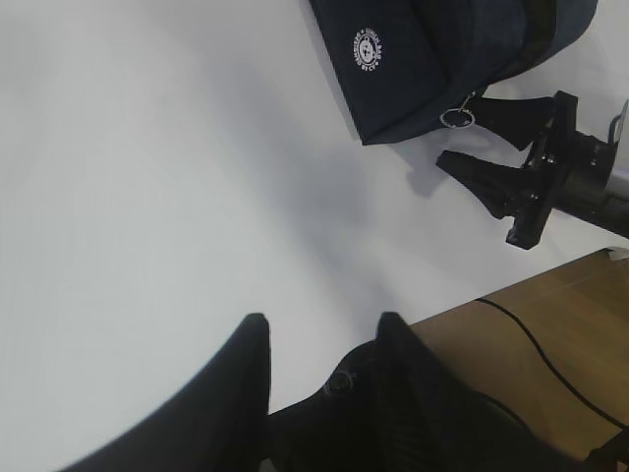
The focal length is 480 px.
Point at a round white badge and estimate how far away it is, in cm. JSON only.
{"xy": [368, 48], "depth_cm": 41.2}
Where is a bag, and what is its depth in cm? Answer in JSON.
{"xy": [409, 58], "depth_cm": 37.4}
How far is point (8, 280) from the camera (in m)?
0.391
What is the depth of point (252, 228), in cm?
44.3
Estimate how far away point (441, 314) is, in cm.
48.0
